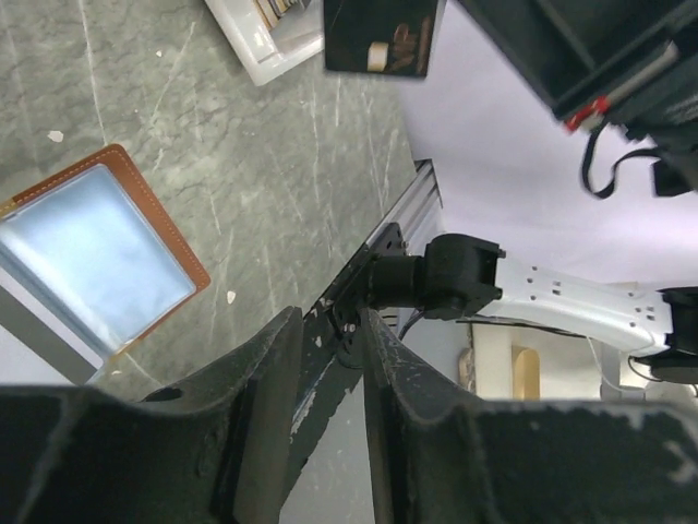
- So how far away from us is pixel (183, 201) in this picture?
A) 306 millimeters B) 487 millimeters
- A
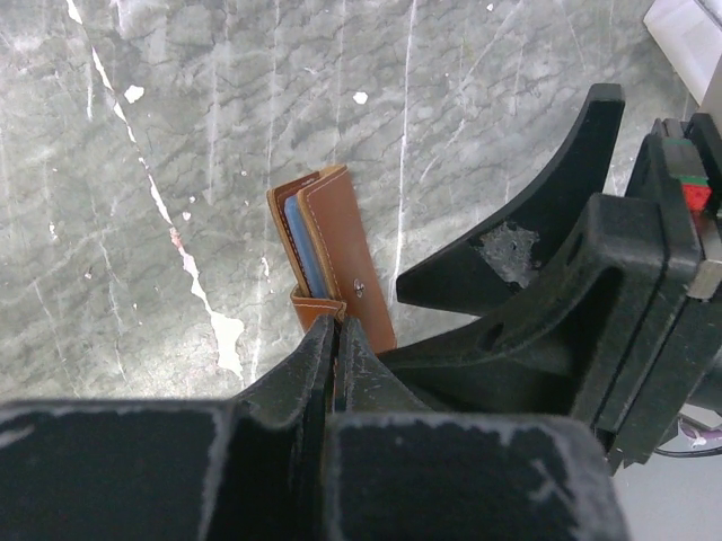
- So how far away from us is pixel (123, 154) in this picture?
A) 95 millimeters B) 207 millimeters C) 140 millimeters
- B
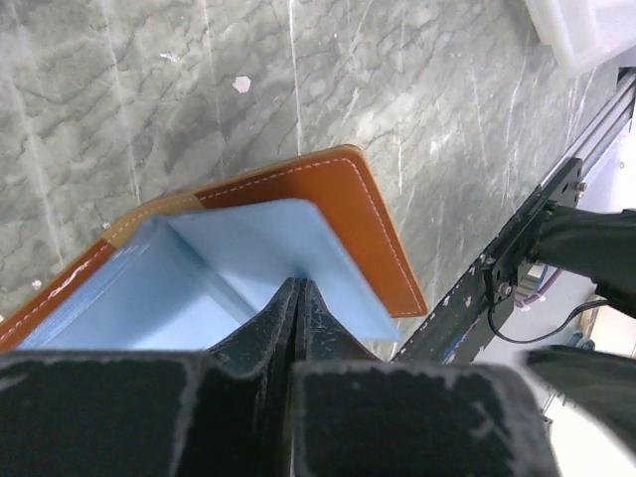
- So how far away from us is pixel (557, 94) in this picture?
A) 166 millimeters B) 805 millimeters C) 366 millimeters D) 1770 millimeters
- C
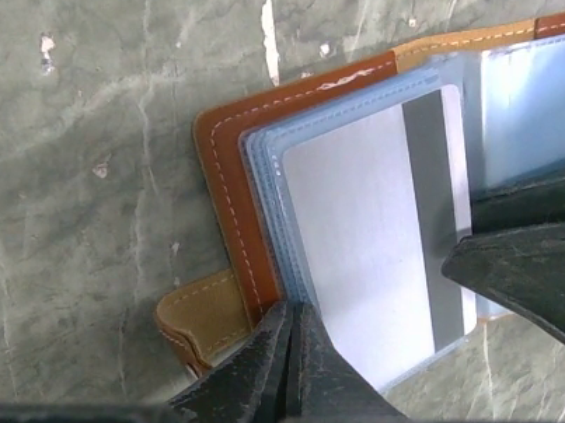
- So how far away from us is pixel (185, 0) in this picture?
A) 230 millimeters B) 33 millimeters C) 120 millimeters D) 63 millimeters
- C
